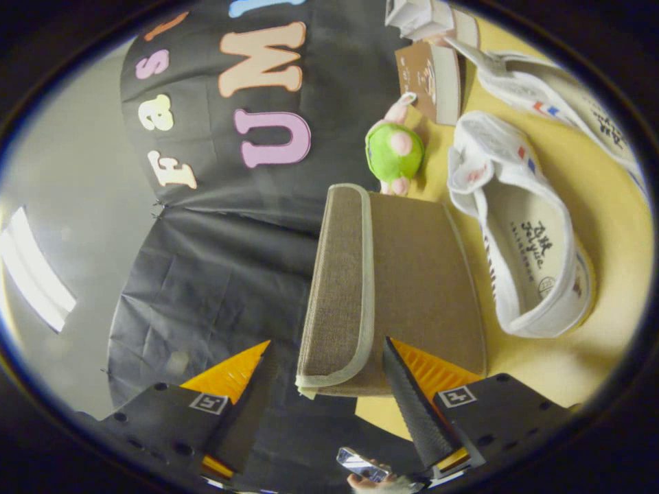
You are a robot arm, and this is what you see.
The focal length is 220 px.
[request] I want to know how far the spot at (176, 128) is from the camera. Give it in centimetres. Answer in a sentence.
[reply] The camera sees the spot at (176, 128) at a depth of 70.3 centimetres.
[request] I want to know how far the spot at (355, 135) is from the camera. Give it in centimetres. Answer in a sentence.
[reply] The camera sees the spot at (355, 135) at a depth of 73.5 centimetres.
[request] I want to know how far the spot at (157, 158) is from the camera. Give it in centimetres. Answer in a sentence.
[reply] The camera sees the spot at (157, 158) at a depth of 84.4 centimetres.
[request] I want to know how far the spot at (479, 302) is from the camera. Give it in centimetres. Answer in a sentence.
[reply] The camera sees the spot at (479, 302) at a depth of 18.2 centimetres.
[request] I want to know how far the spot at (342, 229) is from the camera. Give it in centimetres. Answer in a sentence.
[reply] The camera sees the spot at (342, 229) at a depth of 20.9 centimetres.
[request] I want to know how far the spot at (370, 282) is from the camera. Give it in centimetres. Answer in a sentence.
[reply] The camera sees the spot at (370, 282) at a depth of 17.2 centimetres.
